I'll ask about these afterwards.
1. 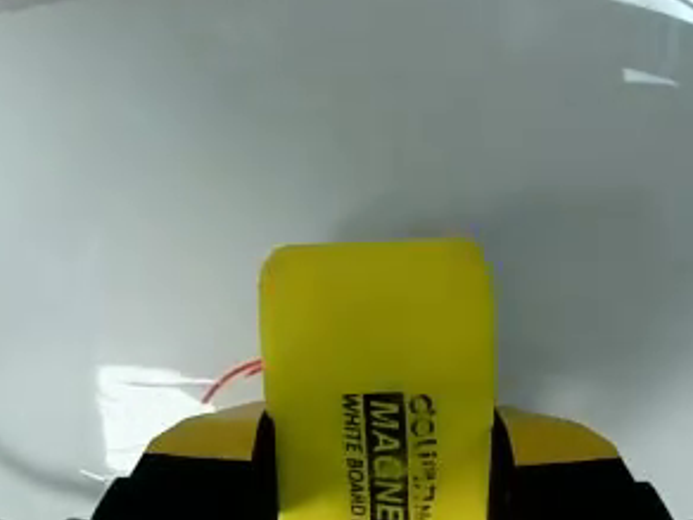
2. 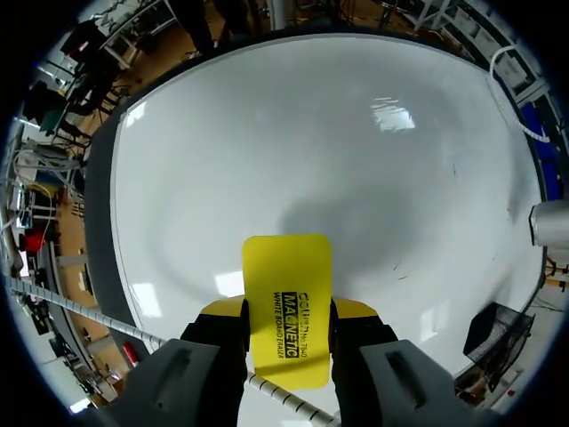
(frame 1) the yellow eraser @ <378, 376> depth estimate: 9 cm
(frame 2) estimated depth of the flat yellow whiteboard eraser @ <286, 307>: 9 cm
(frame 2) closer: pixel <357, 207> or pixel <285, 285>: pixel <285, 285>
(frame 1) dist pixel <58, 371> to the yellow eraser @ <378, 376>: 13 cm
